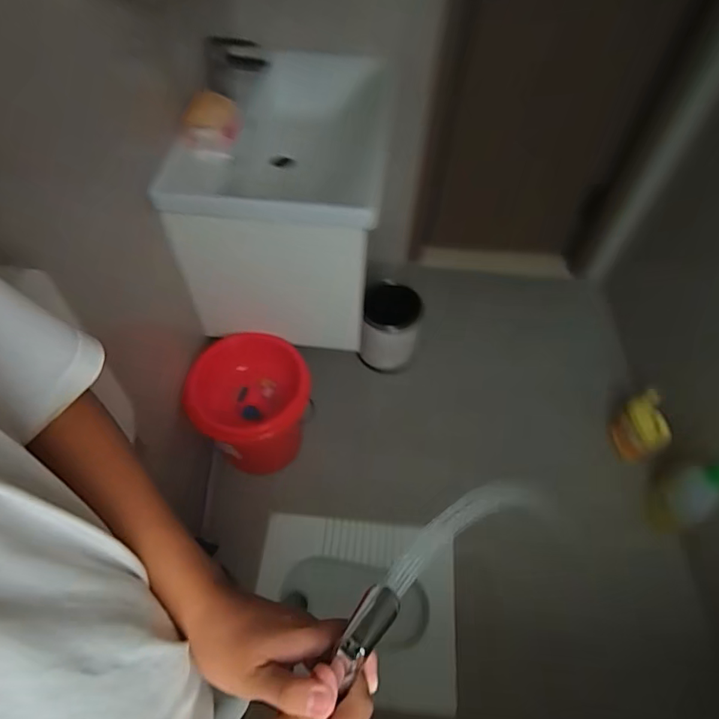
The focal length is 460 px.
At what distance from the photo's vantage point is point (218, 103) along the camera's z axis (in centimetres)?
114.6

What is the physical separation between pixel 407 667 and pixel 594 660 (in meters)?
0.507

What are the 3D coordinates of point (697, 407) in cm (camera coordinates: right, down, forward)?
(102.4, 14.6, 138.6)

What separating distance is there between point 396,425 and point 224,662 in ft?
3.912

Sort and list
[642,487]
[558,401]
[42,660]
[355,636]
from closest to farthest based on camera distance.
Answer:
[42,660]
[355,636]
[642,487]
[558,401]

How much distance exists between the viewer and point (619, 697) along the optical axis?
117.1cm

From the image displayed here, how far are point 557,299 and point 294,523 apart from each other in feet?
4.263

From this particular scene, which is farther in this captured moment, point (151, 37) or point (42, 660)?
point (151, 37)

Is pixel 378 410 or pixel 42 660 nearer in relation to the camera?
pixel 42 660

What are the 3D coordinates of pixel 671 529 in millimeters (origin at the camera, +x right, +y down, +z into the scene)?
(889, 485, 1303)

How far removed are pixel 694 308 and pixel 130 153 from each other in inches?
65.20

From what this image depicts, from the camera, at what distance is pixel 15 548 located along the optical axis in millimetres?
210

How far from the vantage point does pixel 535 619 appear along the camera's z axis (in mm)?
1353

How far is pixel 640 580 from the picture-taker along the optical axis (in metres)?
1.296

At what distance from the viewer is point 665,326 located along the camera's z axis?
4.987 feet

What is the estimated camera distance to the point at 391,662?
4.149 ft

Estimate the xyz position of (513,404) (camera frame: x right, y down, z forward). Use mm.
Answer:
(572, 168, 1705)

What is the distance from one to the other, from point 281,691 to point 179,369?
1252mm

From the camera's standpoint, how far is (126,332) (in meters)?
1.323

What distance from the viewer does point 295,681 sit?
1.054 ft

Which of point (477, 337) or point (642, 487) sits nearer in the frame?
point (642, 487)

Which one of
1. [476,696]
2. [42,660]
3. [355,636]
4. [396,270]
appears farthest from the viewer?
[396,270]

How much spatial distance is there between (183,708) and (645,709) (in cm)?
132.0
